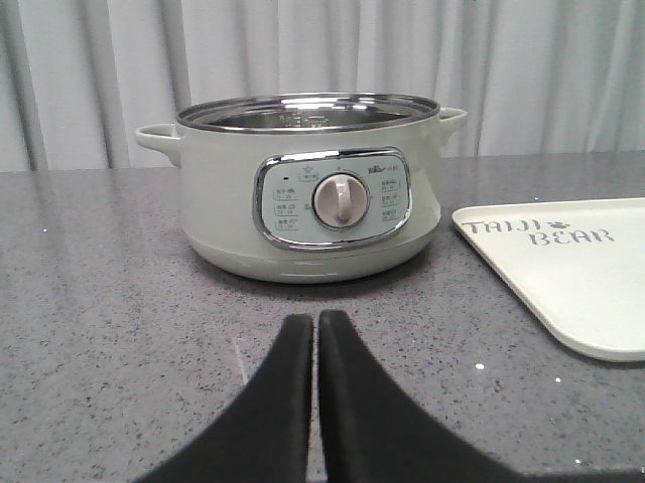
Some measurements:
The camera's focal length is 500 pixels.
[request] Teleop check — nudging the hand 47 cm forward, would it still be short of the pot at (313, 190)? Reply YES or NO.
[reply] NO
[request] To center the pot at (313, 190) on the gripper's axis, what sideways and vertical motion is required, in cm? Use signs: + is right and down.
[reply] [0.6, 3.9]
